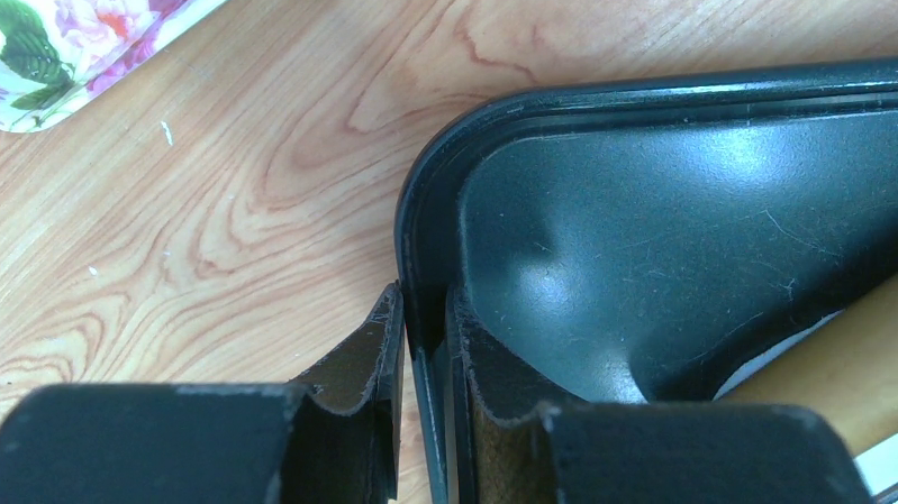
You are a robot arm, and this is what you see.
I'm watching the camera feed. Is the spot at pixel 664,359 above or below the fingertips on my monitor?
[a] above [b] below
b
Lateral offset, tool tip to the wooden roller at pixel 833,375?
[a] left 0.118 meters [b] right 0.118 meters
b
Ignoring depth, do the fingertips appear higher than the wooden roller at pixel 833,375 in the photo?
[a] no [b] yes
b
